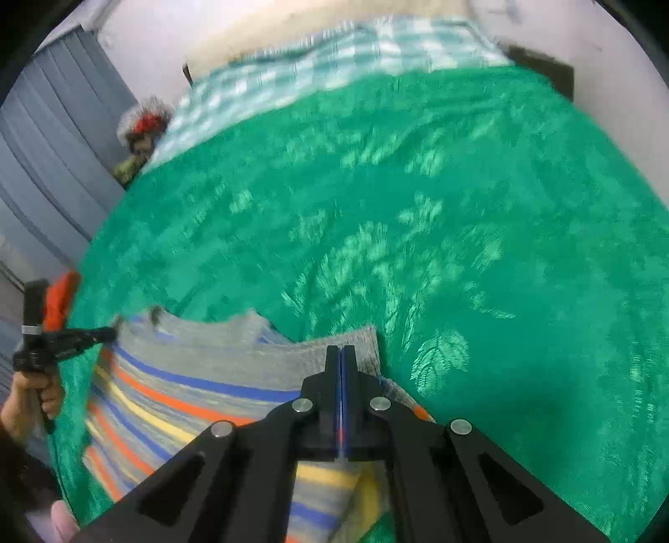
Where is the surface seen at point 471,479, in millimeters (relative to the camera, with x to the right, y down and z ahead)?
(34, 49, 45)

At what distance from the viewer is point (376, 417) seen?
0.076 metres

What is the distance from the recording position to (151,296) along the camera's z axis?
29.0 centimetres

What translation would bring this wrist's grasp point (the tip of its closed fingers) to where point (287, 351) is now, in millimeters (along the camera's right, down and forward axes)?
(-34, 7, 37)

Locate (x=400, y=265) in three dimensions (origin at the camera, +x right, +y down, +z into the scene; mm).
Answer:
(45, -15, 178)

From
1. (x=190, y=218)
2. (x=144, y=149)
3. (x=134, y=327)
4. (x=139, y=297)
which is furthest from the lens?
(x=144, y=149)

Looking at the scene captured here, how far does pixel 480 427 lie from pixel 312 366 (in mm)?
106

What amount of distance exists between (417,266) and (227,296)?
0.167 metres

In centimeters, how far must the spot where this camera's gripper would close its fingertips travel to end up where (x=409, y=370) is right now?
4.4

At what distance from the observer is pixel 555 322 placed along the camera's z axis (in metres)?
0.115

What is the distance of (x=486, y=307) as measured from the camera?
0.459 ft

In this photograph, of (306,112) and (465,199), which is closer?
(465,199)

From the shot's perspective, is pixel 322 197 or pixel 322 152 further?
pixel 322 152

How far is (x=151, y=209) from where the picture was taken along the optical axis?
0.521 meters

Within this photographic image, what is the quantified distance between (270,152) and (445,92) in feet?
1.099

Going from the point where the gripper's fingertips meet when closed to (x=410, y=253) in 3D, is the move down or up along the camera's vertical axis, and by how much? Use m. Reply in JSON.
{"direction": "up", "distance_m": 0.060}

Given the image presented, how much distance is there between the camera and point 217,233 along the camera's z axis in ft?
0.972

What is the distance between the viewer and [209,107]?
958 millimetres

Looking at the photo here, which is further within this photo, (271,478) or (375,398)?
(375,398)

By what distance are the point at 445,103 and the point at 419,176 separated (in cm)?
22.2

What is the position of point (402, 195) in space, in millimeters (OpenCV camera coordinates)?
(58, -81, 214)

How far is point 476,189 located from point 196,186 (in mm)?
507

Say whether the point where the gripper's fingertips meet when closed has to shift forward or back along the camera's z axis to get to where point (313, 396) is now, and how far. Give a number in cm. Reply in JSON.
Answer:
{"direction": "back", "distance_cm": 4.0}

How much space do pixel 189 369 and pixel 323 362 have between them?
0.127 meters

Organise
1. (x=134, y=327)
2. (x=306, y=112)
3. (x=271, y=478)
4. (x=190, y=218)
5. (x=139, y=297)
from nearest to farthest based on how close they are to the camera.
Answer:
(x=271, y=478), (x=134, y=327), (x=139, y=297), (x=190, y=218), (x=306, y=112)

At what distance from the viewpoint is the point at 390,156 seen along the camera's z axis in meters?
0.255

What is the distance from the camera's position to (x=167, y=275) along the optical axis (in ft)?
0.978
